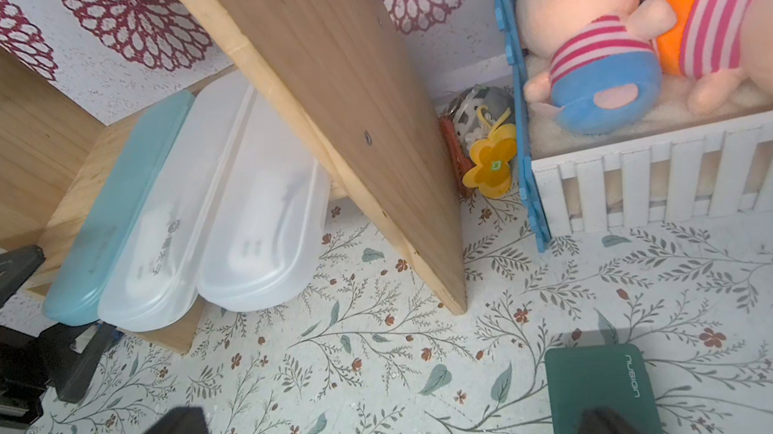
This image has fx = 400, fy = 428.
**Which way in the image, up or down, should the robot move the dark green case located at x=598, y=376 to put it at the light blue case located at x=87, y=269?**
up

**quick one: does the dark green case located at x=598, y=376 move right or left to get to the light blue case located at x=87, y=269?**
left

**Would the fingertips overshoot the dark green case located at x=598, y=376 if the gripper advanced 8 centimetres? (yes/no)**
no

